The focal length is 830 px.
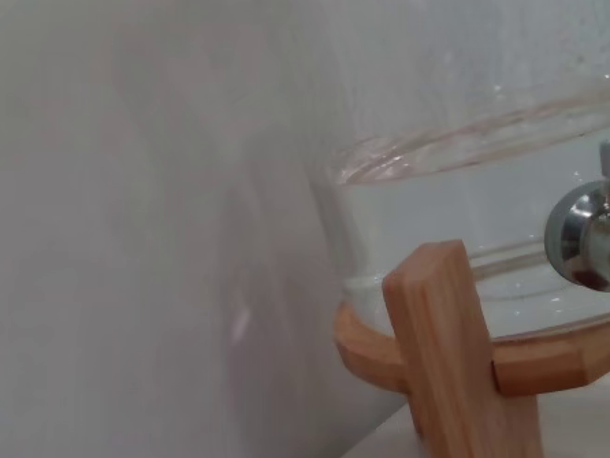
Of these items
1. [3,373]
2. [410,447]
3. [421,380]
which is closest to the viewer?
[421,380]

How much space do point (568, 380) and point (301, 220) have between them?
0.672 feet

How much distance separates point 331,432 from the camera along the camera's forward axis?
0.44 meters

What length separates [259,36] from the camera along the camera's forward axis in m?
0.41

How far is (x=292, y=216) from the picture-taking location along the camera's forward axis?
42.8cm

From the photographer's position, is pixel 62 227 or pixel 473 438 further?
pixel 62 227

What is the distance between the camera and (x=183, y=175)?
1.246ft

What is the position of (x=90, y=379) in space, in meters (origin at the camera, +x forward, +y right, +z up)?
(0.345, -0.089, -0.063)

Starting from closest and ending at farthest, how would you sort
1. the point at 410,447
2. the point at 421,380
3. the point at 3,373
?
1. the point at 421,380
2. the point at 3,373
3. the point at 410,447

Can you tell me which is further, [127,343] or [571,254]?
[127,343]

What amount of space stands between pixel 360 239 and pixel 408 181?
30 millimetres

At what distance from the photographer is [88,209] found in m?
0.34

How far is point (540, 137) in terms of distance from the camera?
0.26 metres

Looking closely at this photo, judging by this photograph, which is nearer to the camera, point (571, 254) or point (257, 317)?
point (571, 254)

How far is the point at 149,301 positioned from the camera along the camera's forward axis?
366 mm

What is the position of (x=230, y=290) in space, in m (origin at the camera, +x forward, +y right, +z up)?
(0.398, -0.036, -0.030)

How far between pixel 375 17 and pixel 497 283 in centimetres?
10.5

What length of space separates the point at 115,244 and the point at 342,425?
170mm

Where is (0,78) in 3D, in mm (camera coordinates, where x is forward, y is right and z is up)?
(319, -117, 58)

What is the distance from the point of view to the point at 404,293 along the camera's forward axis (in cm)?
23.4

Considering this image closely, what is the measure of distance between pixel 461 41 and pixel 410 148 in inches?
1.59

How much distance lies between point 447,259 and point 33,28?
19.2 cm

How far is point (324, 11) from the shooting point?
0.31 m
